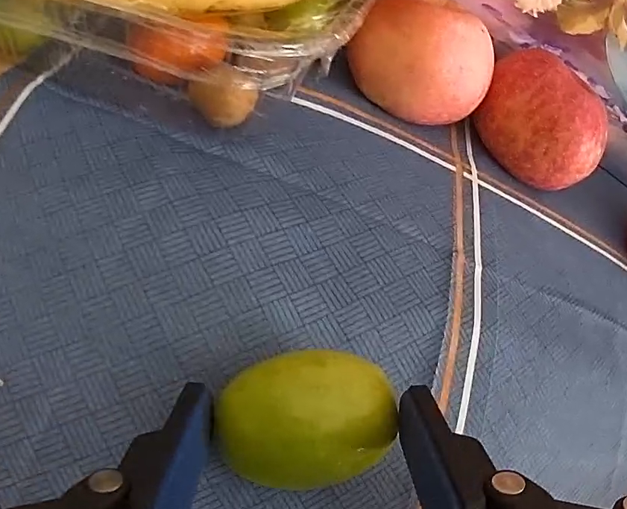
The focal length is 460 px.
Identify whichever of the banana tray at (159,25) and the spot at (569,168) lies farther from the camera.
the spot at (569,168)
Identify whichever of the green fruit at (306,418) and the spot at (611,275) lies farther from the camera.
the spot at (611,275)
Identify whichever of the spot at (277,247) and the spot at (493,507) lies farther from the camera.
the spot at (277,247)
